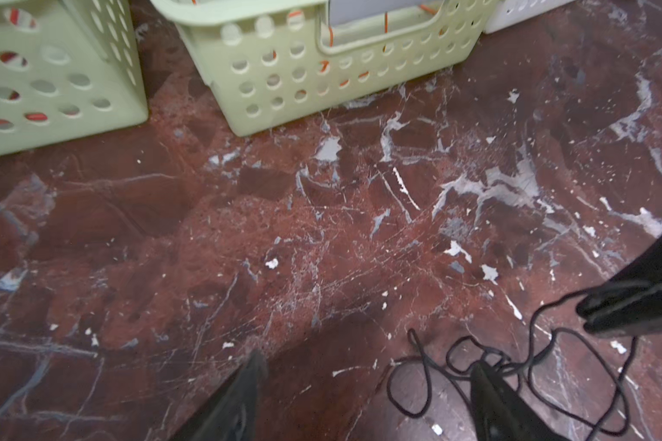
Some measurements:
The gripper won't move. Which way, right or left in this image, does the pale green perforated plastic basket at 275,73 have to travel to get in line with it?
Right.
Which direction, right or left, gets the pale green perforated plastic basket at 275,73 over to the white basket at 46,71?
Left.
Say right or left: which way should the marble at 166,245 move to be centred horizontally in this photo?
Right.
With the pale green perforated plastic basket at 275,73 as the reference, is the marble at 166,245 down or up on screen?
Down.
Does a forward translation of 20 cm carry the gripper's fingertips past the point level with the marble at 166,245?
Yes.
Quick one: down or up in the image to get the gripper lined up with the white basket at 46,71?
Up.
